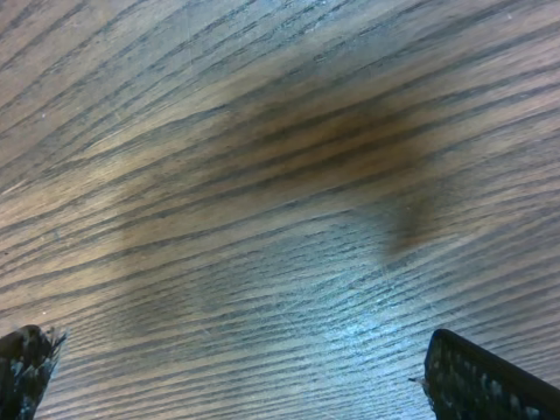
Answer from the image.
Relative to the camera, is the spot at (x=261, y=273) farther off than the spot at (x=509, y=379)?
Yep.

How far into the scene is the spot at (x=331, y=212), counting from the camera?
0.121 m.

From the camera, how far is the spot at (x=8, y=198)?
0.127 m.

